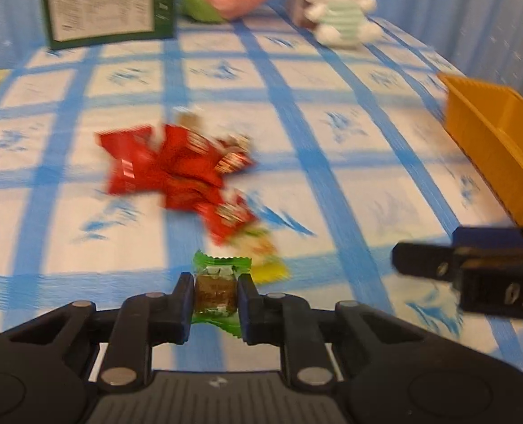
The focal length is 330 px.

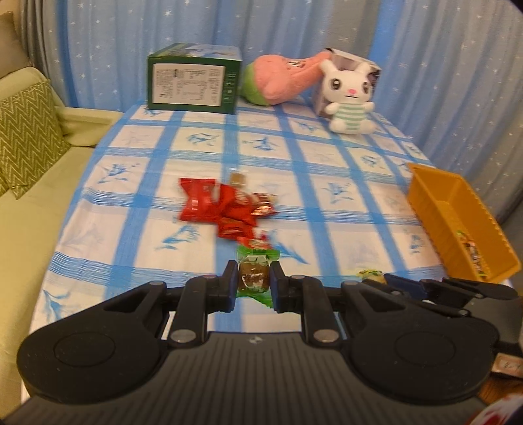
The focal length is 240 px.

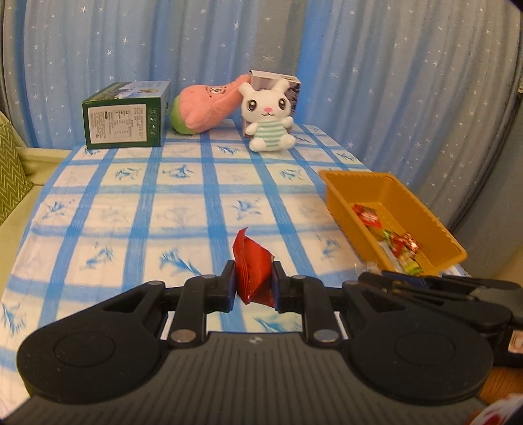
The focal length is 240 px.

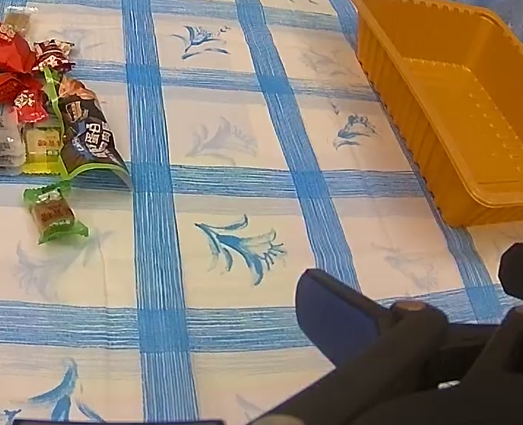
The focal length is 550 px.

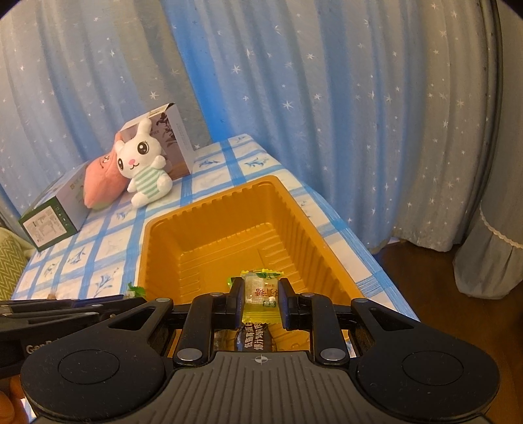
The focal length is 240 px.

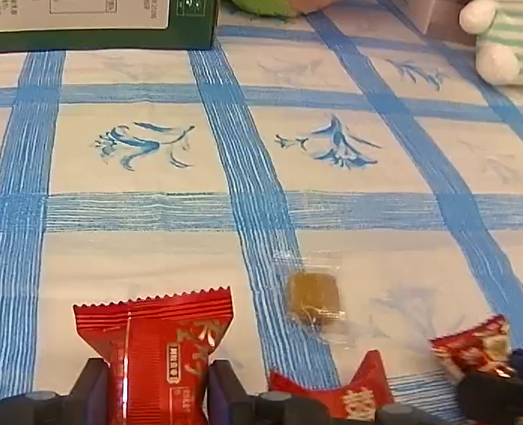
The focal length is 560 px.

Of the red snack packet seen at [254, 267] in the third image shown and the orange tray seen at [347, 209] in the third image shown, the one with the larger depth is the orange tray.
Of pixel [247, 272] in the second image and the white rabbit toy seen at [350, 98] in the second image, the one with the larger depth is the white rabbit toy seen at [350, 98] in the second image.
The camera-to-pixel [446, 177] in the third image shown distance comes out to 1.00 m.
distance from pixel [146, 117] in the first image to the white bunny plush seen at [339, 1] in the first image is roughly 0.37 m
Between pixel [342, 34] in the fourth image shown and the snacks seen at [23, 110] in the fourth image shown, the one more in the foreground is the snacks seen at [23, 110] in the fourth image shown.
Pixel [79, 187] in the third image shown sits 0.39 m from the camera.
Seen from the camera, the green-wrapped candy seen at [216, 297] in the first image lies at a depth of 0.14 m.
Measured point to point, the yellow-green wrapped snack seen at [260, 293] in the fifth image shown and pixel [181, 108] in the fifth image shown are 0.73 m apart.
